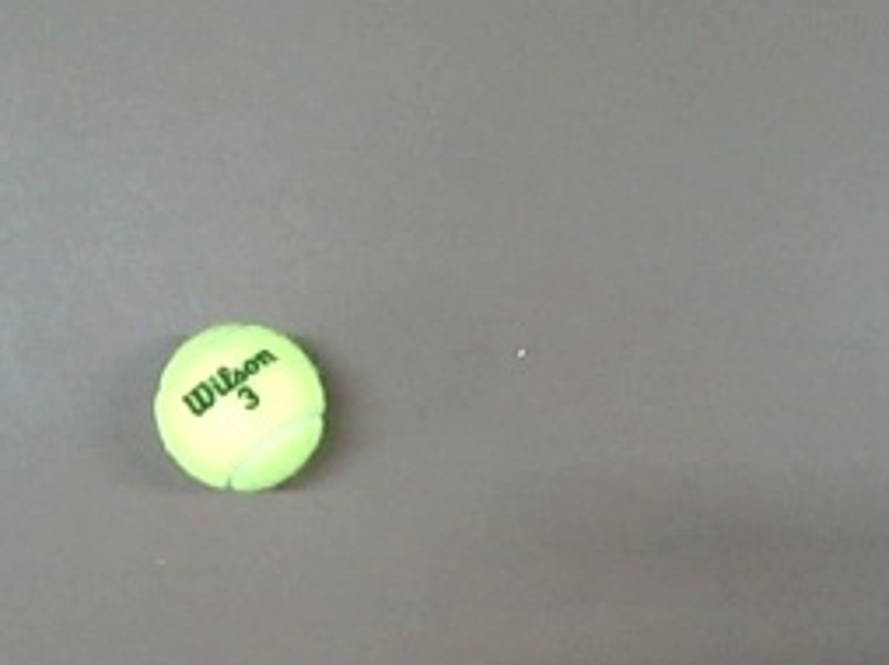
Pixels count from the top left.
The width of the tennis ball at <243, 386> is 7 cm.
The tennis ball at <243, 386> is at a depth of 53 cm.
